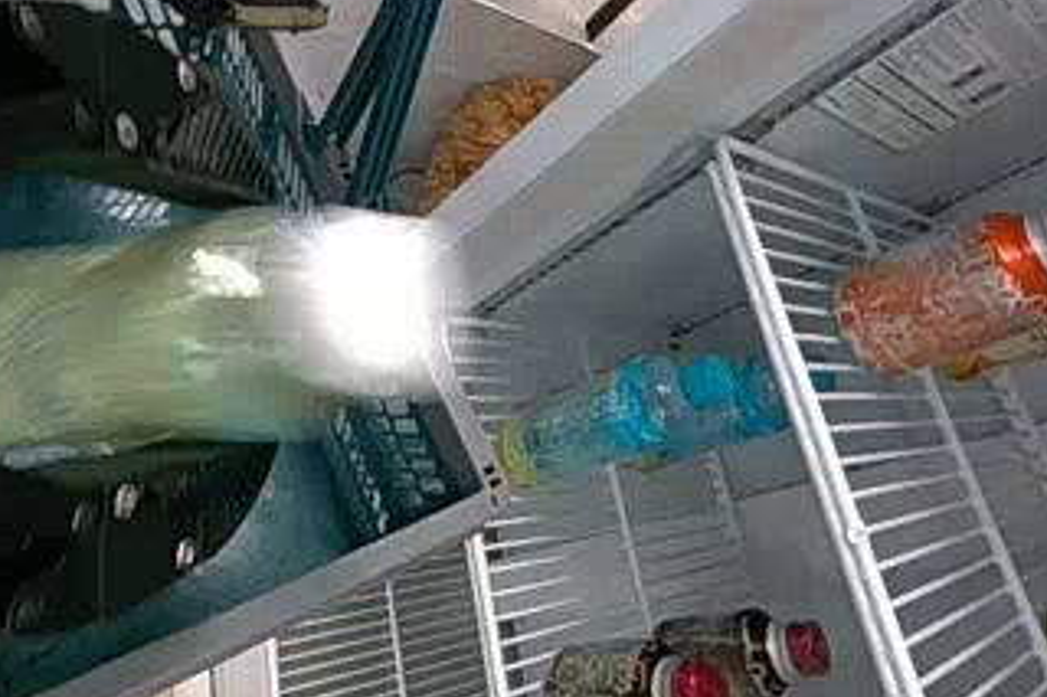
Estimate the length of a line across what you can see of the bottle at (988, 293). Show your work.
Real size ≈ 5.9 cm
Edges: (961, 228), (1007, 336)
Size in pixels = √((1007 − 961)² + (336 − 228)²) = 117 px
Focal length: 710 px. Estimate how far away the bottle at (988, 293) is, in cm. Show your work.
Distance = focal length × real size / size in pixels = 710 × 5.9 / 117 = 35.8 cm
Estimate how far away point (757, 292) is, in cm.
37.6
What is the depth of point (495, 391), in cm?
63.7
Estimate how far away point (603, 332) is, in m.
0.730
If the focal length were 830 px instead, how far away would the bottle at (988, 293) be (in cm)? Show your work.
Distance = focal length × real size / size in pixels = 830 × 5.9 / 117 = 41.9 cm
